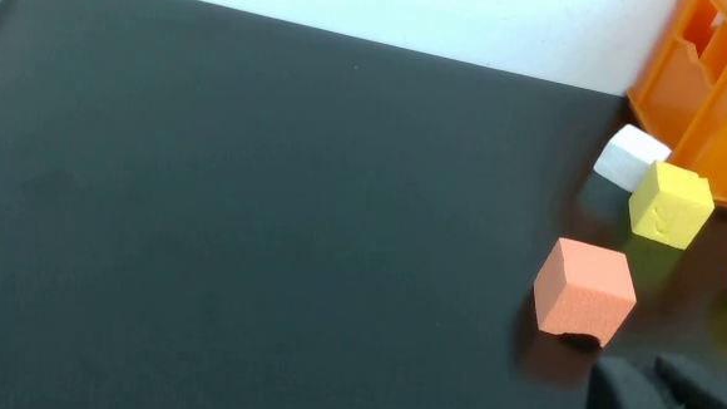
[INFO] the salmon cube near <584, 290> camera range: 37.6 cm
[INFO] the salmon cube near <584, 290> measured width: 5.2 cm
